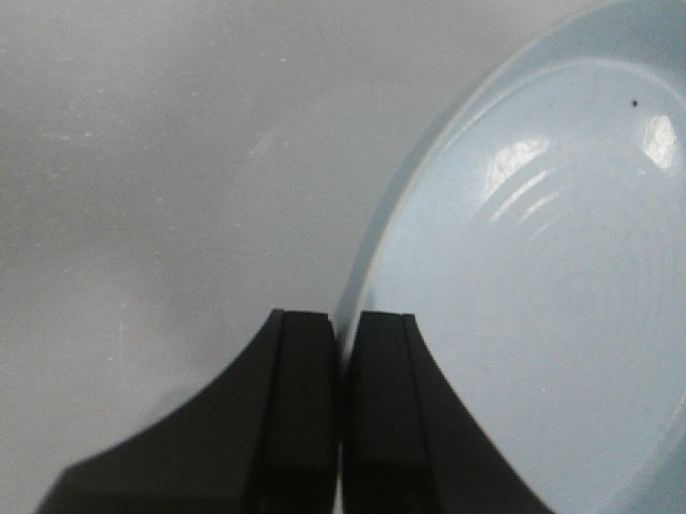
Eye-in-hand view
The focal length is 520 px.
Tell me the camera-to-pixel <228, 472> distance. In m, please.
0.065
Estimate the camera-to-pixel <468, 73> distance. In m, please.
0.207
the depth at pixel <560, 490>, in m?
0.165
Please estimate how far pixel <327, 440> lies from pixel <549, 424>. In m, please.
0.107
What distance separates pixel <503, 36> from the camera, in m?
0.212
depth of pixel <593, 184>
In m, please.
0.144
